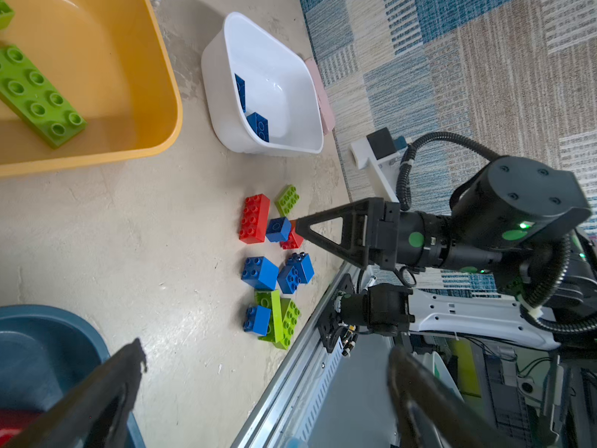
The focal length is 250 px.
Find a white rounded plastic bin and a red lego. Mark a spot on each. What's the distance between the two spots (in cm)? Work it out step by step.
White rounded plastic bin: pixel (243, 50), depth ≈ 36.8 cm
Red lego: pixel (255, 215), depth ≈ 35.1 cm
Gap across the image ≈ 22.8 cm
Depth gap = 36.8 - 35.1 = 1.7 cm
Total distance = √(gap across the image² + depth gap²) = √(22.8² + 1.7²) = 22.9 cm
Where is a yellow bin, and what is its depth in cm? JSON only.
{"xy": [93, 44], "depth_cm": 23.1}
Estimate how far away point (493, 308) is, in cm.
40.5
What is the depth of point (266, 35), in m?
0.356
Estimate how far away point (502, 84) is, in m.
0.533
